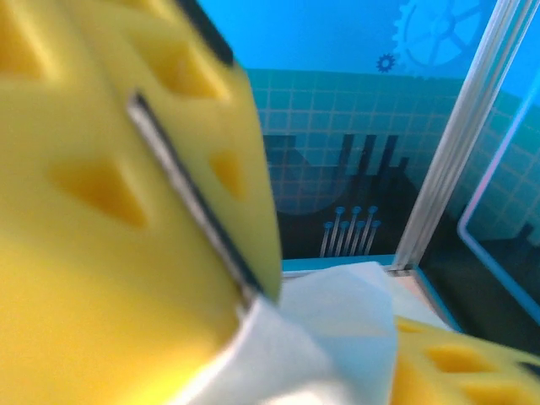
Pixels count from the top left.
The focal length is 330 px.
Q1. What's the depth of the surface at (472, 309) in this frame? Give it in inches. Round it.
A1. 24

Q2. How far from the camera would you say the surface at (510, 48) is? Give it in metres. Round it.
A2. 0.51

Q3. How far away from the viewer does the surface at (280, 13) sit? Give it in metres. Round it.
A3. 0.47

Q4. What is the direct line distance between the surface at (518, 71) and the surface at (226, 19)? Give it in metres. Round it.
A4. 0.46

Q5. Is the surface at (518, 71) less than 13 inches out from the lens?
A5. No.

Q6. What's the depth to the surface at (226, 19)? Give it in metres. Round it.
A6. 0.47

